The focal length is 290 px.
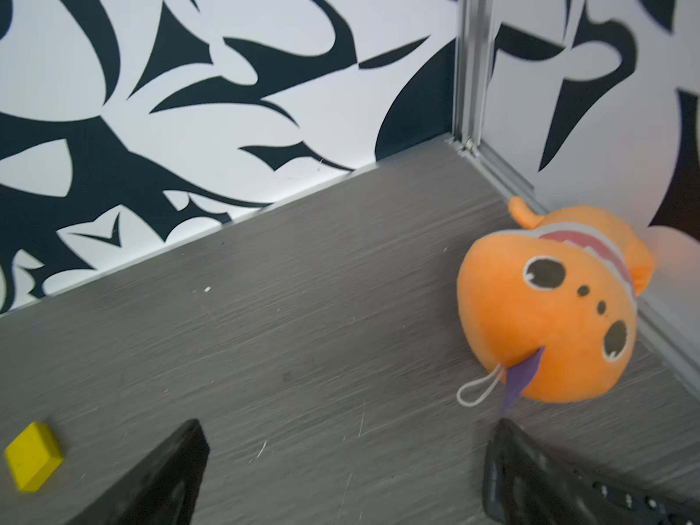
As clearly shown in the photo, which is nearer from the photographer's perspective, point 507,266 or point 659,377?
point 507,266

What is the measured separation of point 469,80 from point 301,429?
0.471 meters

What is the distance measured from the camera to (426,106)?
0.458 meters

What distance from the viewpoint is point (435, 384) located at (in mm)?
256

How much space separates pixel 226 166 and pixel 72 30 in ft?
0.639

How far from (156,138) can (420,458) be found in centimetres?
46.8

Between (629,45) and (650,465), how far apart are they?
308mm

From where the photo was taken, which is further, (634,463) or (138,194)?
(138,194)

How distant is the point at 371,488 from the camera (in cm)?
22.4

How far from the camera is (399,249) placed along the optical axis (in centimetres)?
36.3

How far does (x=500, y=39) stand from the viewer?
0.378 m

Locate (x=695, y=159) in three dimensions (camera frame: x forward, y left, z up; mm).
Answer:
(222, -268, 74)

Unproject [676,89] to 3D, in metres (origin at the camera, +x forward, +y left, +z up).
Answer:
(0.224, -0.255, 0.125)

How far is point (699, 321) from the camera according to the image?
23.6 cm

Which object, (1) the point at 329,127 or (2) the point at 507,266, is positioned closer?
(2) the point at 507,266

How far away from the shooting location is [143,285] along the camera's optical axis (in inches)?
17.84

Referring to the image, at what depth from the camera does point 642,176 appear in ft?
0.858

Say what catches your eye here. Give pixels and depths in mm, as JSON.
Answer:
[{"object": "orange plush toy", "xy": [548, 309], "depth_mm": 175}]
